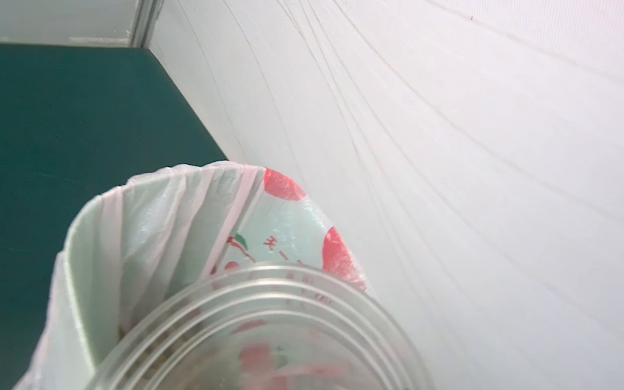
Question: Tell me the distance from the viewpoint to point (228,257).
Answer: approximately 0.325 metres

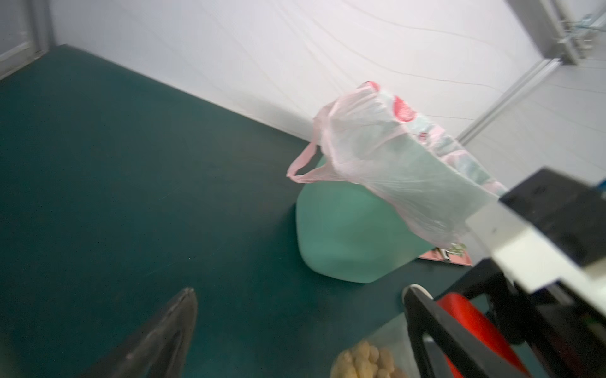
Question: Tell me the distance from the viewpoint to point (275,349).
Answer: approximately 0.265 metres

